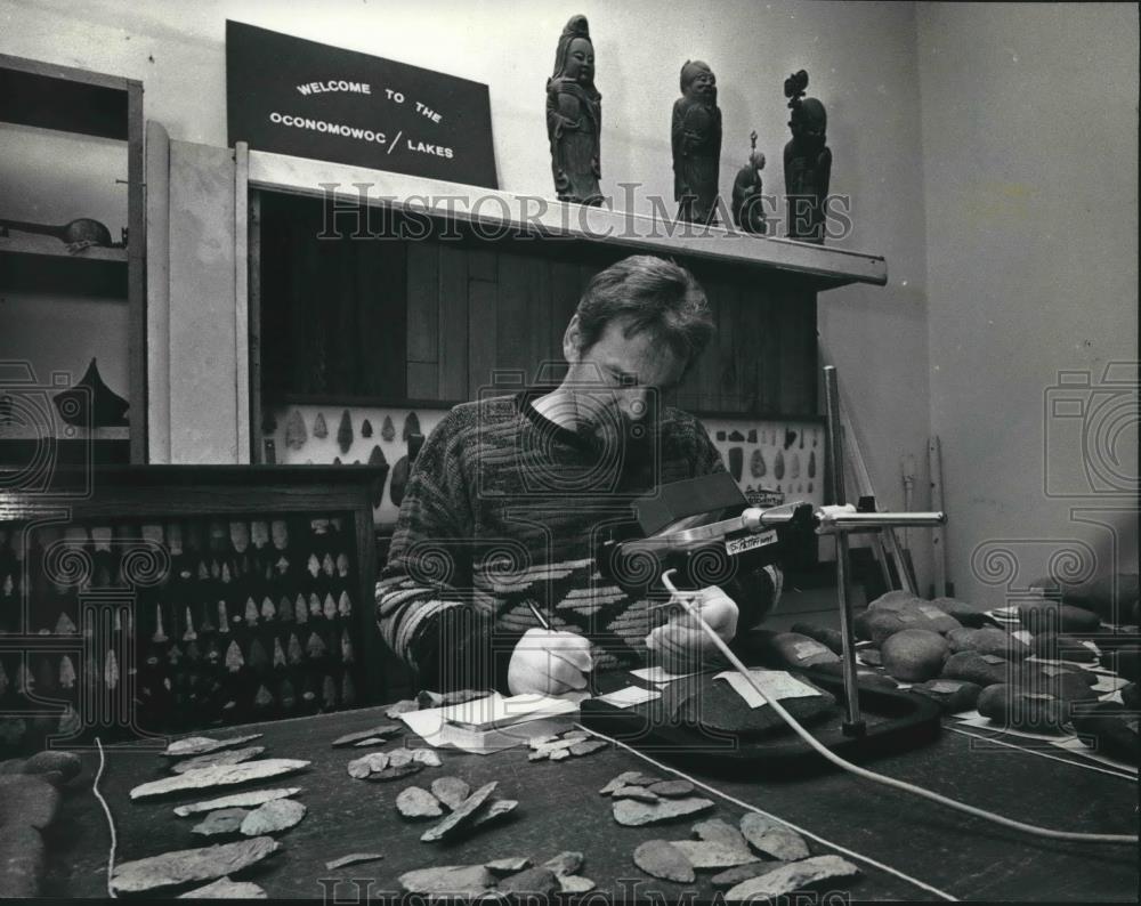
Question: Estimate how far from the lens the metal stand at 843,560 is.
1. 0.72 m
2. 4.03 m
3. 1.28 m
4. 2.27 m
Answer: 3.

Question: Would you mind estimating how wide the tall carved statue at 574,116 is?
1. 0.12 m
2. 0.07 m
Answer: 1.

Question: Give me a length estimate for the tall carved statue at 574,116.
1. 0.88 m
2. 0.40 m
Answer: 2.

Question: What's your best estimate of how long the metal stand at 843,560 is?
1. 0.31 m
2. 0.67 m
3. 0.45 m
Answer: 3.

Question: Distance of the tall carved statue at 574,116 from the lens?
1. 9.28 m
2. 4.56 m
3. 2.24 m
4. 18.91 m
Answer: 3.

